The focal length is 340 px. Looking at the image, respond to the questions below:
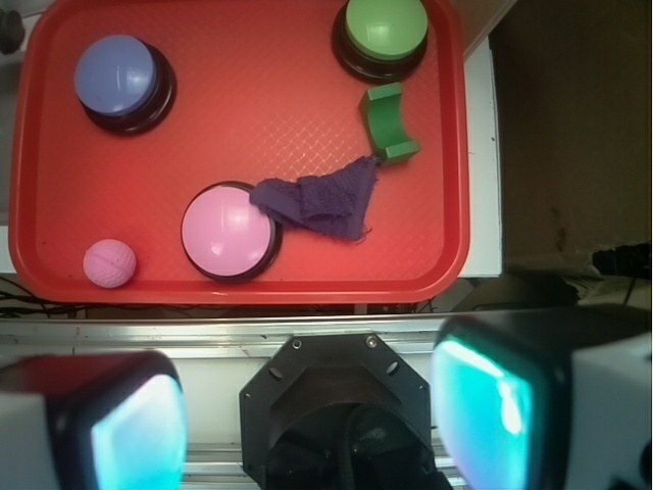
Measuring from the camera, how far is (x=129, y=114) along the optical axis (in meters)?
0.265

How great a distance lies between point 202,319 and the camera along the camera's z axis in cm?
27.8

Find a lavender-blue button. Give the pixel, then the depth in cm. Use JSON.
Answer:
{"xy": [118, 77], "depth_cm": 25.6}

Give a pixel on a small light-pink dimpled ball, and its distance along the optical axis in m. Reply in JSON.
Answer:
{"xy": [110, 264], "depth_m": 0.261}

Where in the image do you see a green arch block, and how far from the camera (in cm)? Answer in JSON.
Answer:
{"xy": [388, 119], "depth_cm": 28.3}

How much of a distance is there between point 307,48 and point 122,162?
0.191 m

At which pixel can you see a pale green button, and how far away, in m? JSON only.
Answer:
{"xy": [382, 32], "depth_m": 0.266}

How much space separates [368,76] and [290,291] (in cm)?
19.5

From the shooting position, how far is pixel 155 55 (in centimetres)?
26.6

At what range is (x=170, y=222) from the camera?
0.285 m

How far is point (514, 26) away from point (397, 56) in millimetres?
136

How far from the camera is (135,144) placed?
287 millimetres

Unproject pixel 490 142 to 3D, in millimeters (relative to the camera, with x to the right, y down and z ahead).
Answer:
(163, -98, 298)

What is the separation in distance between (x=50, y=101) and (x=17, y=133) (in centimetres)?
4.1

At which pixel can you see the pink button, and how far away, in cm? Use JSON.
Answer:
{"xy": [228, 231], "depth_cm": 25.4}

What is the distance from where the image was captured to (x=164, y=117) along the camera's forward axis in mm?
285

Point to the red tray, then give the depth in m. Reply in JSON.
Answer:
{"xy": [256, 111], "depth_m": 0.288}

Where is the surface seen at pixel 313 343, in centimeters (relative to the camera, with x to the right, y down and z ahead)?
(0.3, 6.9, 24.9)

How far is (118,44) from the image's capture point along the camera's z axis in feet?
0.839

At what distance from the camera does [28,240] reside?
0.281 m
